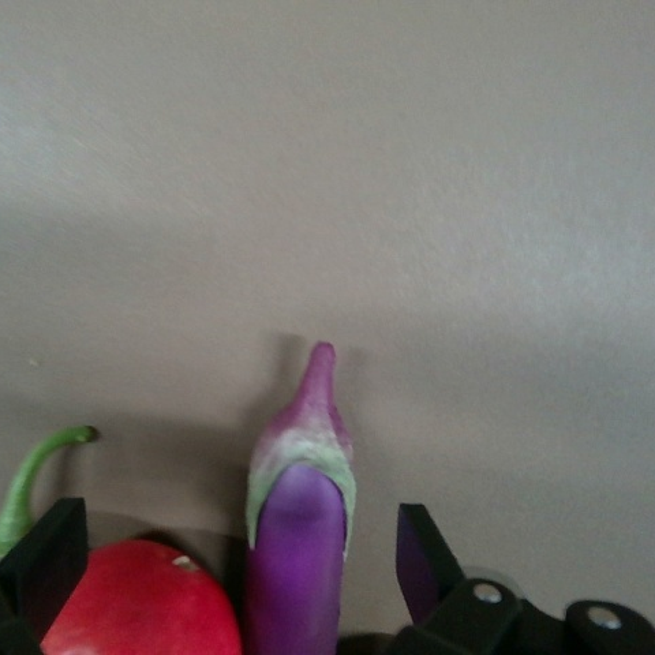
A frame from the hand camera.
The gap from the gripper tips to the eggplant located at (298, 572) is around 0.02 meters.
